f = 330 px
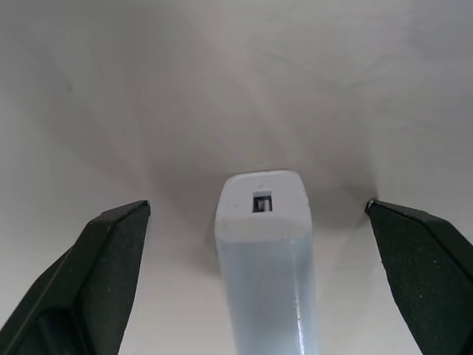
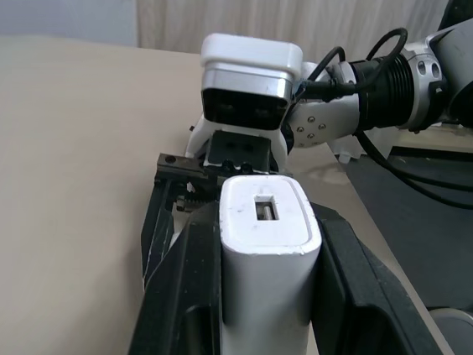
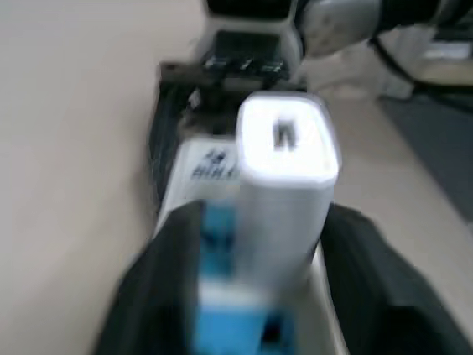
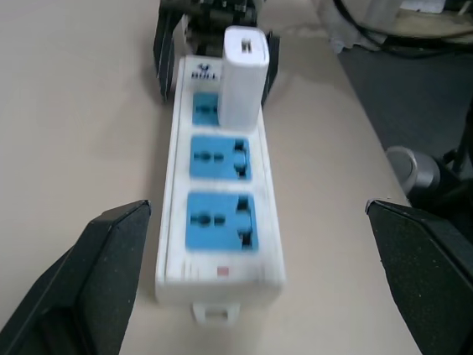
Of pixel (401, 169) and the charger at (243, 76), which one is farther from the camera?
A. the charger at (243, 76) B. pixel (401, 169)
B
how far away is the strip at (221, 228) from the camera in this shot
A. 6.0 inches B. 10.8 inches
A
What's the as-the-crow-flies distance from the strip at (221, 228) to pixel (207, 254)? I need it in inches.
0.6 inches
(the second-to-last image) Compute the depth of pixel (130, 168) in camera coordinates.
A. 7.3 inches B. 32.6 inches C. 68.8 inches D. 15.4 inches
A
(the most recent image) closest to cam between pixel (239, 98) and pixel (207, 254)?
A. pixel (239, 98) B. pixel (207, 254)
B
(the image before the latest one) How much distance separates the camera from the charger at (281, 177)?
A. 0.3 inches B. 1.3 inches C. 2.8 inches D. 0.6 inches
C
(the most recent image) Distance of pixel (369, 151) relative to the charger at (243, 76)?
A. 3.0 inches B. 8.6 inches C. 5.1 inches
C
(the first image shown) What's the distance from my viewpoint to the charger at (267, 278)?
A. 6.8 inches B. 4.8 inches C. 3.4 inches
C
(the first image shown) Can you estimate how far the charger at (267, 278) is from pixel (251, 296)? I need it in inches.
0.3 inches
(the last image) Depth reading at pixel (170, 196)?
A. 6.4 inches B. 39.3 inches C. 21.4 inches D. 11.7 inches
A
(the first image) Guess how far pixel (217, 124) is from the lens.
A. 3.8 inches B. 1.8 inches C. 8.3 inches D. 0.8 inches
A
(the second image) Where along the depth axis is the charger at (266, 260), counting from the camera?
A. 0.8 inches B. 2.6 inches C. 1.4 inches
B
